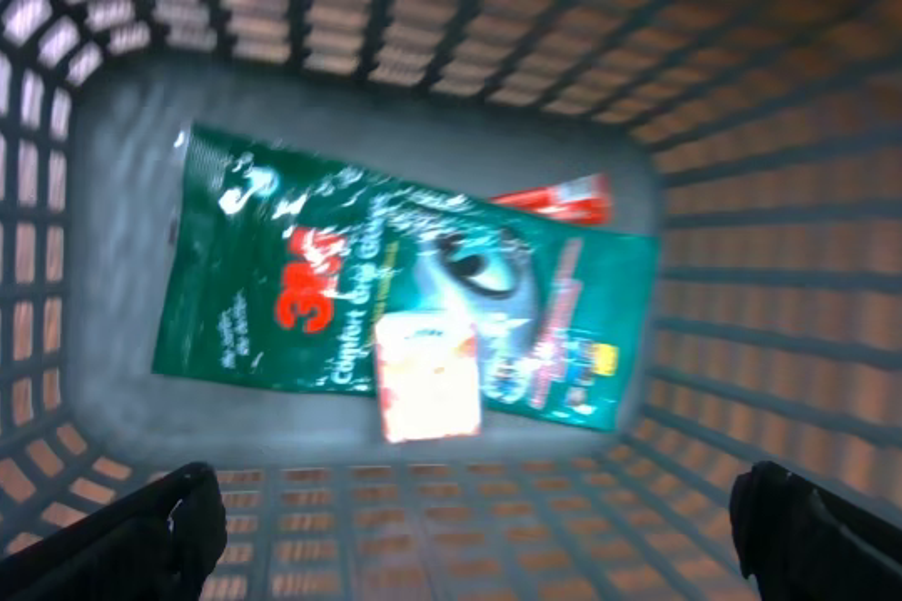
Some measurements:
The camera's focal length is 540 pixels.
Operator question: is the paler green pack at [323, 244] on the right of the gripper? (yes/no) No
Tell me whether the jaws would still fall short of the paler green pack at [323, 244] once pushed 0.5 meters along their axis. (yes/no) No
